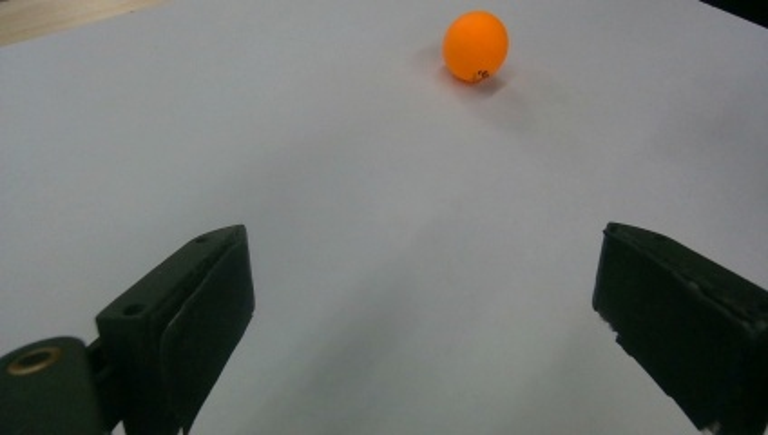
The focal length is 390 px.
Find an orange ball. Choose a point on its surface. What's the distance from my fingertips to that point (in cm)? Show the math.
Where the fingertips would meet: pixel (417, 243), depth ≈ 11.4 cm
Orange ball: pixel (475, 40), depth ≈ 22.9 cm
Ahead = object depth − fingertip depth = 22.9 − 11.4 = 11.5 cm
Right of the fingertips ≈ 4.4 cm
Down from the fingertips ≈ -11.1 cm
Distance = √(ahead² + right² + down²) = √(11.5² + 4.4² + (-11.1)²) = 16.6 cm
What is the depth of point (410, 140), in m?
0.222
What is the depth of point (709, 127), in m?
0.252
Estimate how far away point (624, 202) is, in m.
0.209
